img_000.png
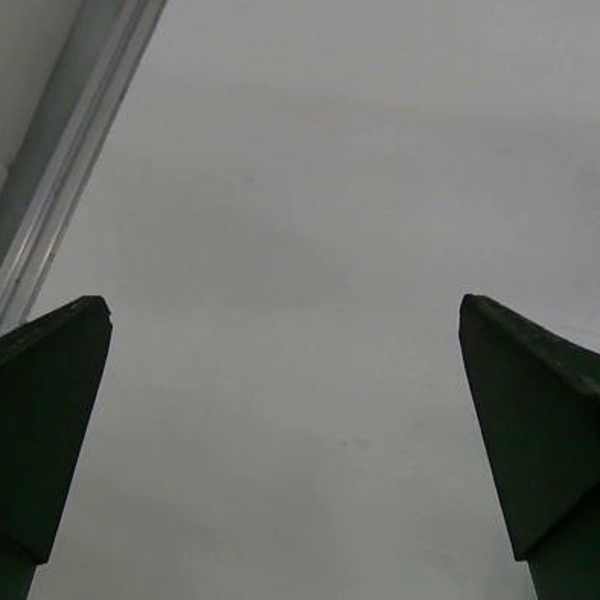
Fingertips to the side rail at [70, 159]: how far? about 0.319 m
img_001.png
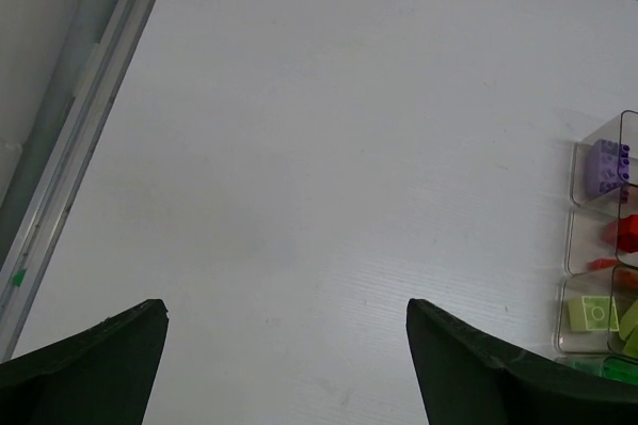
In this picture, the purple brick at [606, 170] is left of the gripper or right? right
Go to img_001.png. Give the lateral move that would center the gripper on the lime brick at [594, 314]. right 0.280 m
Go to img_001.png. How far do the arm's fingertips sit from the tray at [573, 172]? about 0.431 m
